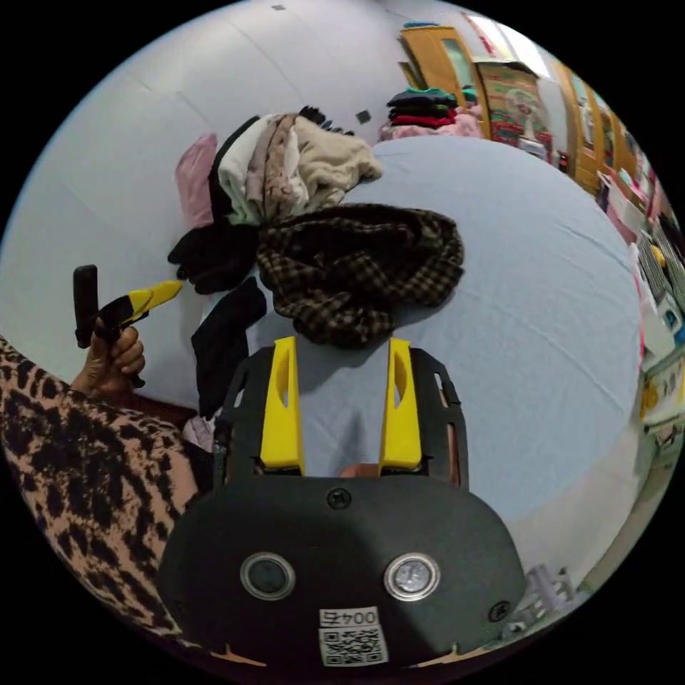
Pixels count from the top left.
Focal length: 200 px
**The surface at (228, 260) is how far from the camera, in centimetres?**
Around 53.7 centimetres.

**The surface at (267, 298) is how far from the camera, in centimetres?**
Around 46.8 centimetres.

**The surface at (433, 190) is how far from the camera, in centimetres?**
Around 39.4 centimetres.

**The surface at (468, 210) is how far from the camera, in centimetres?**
Around 32.9 centimetres.

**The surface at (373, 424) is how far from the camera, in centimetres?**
Around 26.7 centimetres.

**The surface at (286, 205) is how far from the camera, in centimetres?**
Around 43.5 centimetres.

